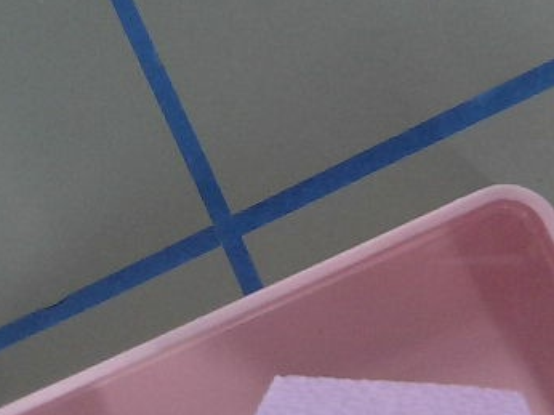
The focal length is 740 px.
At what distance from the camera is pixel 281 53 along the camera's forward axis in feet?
0.997

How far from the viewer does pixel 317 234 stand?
0.302 meters

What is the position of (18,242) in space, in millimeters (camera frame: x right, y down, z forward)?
(-116, 15, 345)

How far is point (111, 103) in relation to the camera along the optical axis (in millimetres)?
327

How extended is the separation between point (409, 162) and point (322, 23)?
2.65 inches

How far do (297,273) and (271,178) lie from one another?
0.040m

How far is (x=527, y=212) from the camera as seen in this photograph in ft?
0.897

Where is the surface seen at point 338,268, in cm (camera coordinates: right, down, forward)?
(2.5, 2.4, 29.8)

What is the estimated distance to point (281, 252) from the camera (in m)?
0.307

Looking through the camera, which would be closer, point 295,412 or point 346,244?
point 295,412

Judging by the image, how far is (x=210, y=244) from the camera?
317 millimetres

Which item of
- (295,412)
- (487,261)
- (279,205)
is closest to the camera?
(295,412)

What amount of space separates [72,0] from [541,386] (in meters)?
0.254

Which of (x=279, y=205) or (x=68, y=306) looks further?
(x=68, y=306)

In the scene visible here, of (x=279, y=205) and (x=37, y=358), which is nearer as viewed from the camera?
(x=279, y=205)

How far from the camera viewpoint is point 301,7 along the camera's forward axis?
0.300 m

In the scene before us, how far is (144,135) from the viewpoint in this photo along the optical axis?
32.3cm

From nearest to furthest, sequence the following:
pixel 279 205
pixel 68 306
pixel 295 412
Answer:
1. pixel 295 412
2. pixel 279 205
3. pixel 68 306

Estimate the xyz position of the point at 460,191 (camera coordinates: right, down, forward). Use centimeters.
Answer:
(7.1, -0.6, 28.4)

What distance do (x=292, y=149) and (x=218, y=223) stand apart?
0.045 meters

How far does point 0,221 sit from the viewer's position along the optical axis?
34.7cm

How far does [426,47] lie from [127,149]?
13.6 centimetres

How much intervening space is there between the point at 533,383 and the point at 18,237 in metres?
0.229
